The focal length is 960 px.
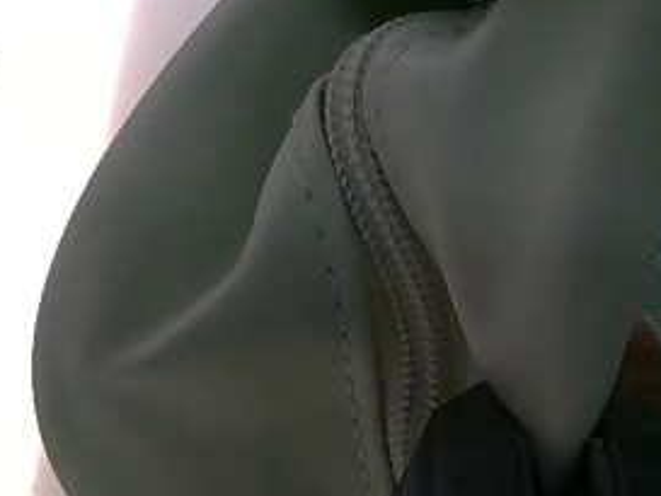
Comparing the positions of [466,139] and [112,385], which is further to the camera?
[112,385]

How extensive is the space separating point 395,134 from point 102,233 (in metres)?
0.038

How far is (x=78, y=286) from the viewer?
115 mm

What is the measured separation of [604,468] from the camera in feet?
0.237

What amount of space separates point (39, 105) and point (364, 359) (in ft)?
1.111

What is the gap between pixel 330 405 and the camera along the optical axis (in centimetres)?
10.6

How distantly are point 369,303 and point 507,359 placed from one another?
0.021 m

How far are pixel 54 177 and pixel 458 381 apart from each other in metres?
0.306

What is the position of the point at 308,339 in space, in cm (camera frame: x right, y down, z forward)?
(-0.2, 1.0, 10.3)

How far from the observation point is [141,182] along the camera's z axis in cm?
11.5

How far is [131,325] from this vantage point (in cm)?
11.3

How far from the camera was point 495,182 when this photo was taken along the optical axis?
0.284 feet

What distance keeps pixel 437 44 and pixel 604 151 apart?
2.9 centimetres

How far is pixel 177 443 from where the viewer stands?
0.373ft

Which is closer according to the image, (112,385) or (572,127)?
(572,127)

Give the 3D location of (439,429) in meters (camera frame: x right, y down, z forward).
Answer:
(0.009, 0.016, 0.081)

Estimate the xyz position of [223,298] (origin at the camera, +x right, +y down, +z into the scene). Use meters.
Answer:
(-0.011, 0.006, 0.106)

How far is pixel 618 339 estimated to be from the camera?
0.255ft

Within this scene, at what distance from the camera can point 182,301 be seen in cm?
11.1
